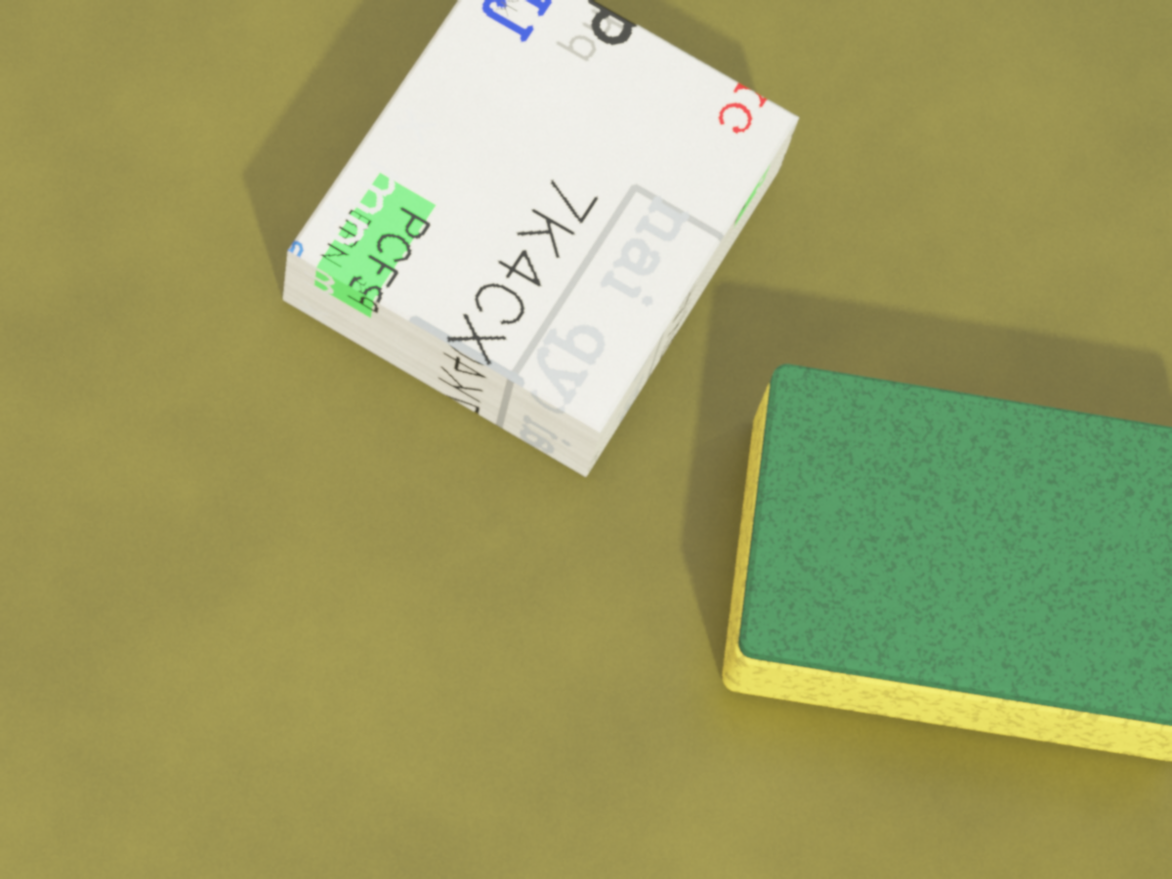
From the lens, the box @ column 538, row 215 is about 803 millimeters away.
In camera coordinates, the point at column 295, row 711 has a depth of 788 millimeters.
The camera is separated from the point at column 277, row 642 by 792 millimeters.
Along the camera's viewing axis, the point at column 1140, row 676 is 780 millimeters out.
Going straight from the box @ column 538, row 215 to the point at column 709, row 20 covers 78 millimeters.
